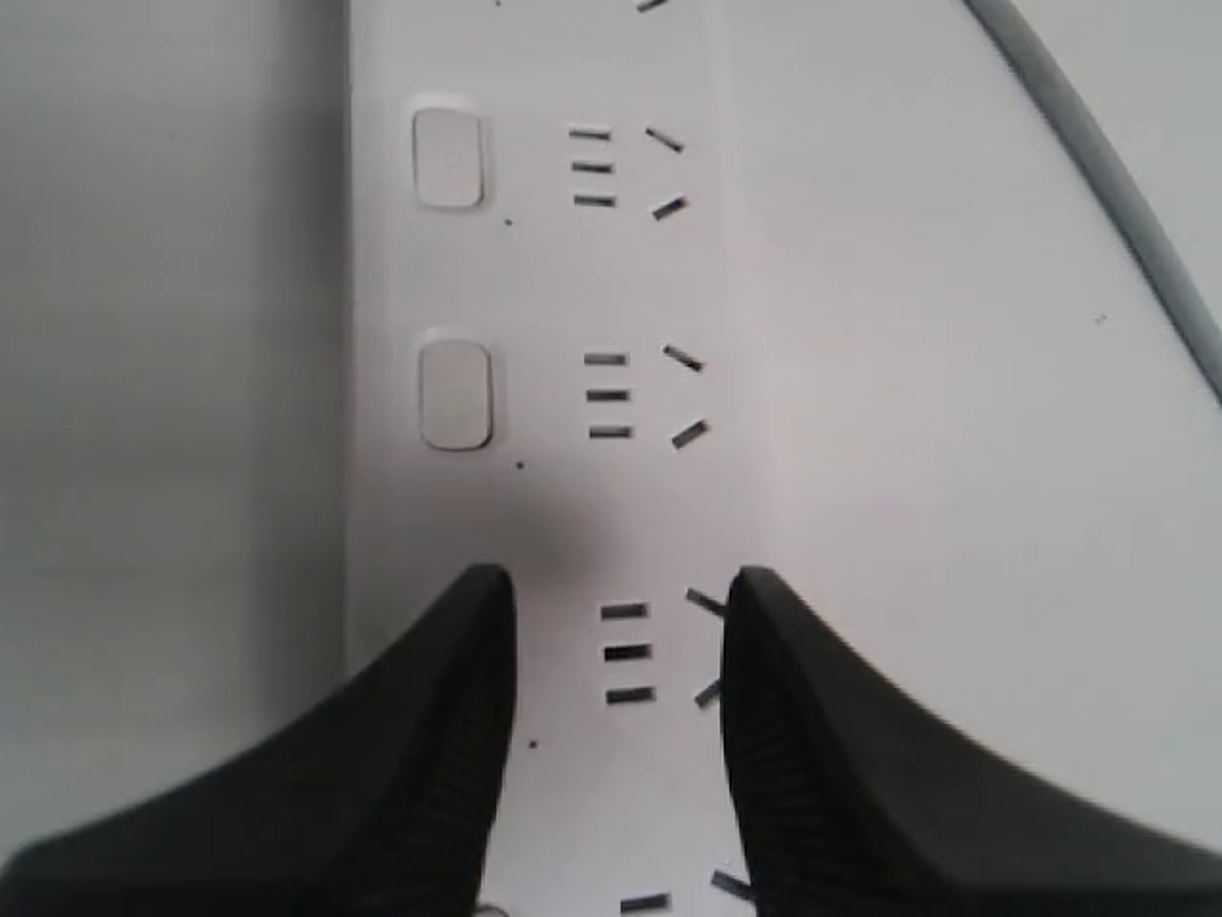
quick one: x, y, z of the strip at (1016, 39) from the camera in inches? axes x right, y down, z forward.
4.1, -3.8, 9.5
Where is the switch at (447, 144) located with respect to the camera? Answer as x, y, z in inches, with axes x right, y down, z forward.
-1.1, -1.9, 6.3
